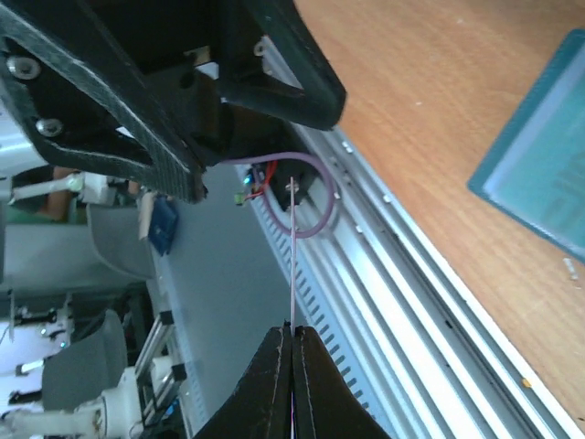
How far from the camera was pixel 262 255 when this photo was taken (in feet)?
1.510

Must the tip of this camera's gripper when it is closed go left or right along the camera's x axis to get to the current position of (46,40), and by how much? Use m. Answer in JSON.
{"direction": "left", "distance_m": 0.060}

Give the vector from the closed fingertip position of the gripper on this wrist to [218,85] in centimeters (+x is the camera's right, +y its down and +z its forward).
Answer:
(-3.5, -9.7, 7.7)

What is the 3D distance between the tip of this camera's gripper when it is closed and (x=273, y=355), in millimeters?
22

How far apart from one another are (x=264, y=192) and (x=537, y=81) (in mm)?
293

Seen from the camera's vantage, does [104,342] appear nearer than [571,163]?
No

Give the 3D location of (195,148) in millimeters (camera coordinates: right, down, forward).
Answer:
(-24, -17, 92)

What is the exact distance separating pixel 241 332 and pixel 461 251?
344mm

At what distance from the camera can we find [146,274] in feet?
3.031

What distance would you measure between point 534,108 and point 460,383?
0.614 feet

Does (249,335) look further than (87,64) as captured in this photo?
Yes

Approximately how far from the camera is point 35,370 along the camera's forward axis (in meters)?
3.315

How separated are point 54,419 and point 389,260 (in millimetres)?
950

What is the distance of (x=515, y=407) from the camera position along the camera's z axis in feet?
0.736

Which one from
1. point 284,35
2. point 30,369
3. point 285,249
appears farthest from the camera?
point 30,369

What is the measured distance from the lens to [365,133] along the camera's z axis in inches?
12.88

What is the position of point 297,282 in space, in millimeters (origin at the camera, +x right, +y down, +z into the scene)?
(8, 72, 398)

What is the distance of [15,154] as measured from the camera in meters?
0.356

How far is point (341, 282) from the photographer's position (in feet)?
1.129

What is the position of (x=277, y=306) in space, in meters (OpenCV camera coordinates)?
(-0.015, 0.108, 0.431)

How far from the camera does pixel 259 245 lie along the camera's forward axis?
467 mm

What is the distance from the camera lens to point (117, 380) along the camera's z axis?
1440 mm

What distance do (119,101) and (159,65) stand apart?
0.070 metres

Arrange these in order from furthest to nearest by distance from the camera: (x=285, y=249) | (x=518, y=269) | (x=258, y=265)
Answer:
(x=258, y=265) → (x=285, y=249) → (x=518, y=269)

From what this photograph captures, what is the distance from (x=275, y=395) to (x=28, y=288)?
3730mm

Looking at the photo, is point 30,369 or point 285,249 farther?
point 30,369

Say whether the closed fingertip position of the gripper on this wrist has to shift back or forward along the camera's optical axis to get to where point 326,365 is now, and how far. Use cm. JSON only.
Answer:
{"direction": "back", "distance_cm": 2.5}
